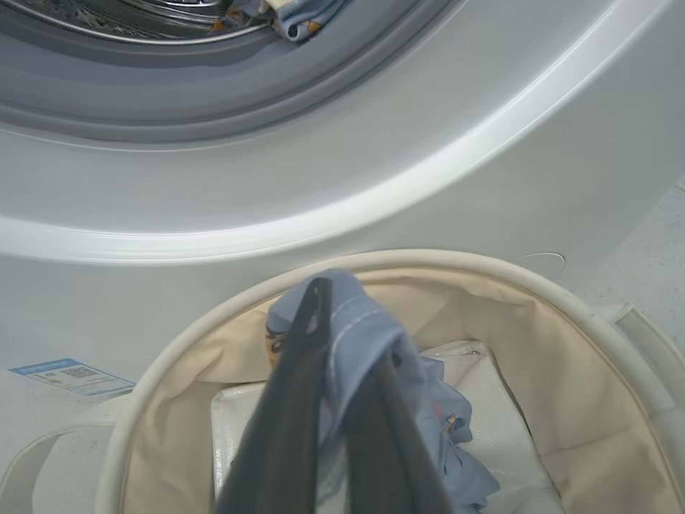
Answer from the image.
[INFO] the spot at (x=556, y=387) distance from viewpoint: 22.8 cm
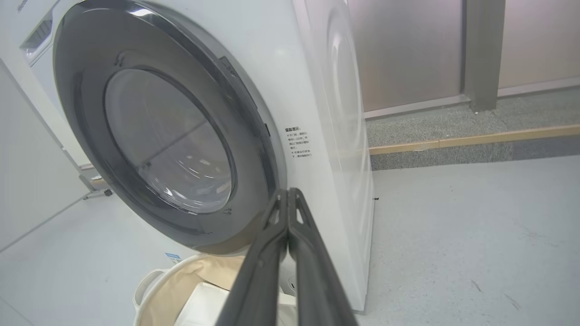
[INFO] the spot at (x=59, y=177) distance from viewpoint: 155.5 cm
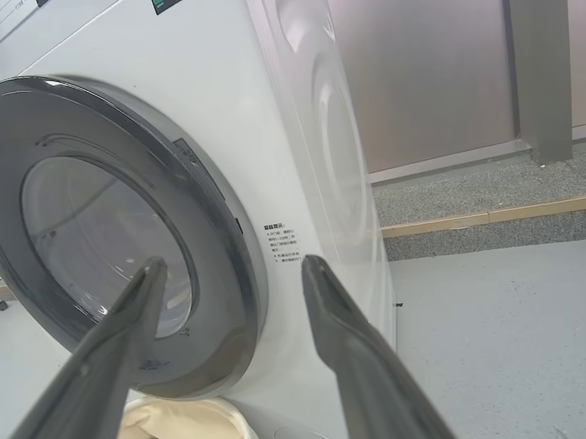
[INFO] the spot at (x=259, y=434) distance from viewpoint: 55.9 cm
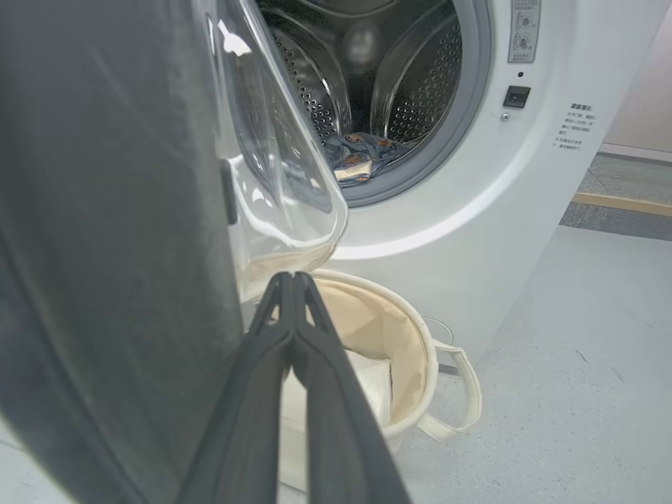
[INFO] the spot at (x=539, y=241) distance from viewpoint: 46.8 cm
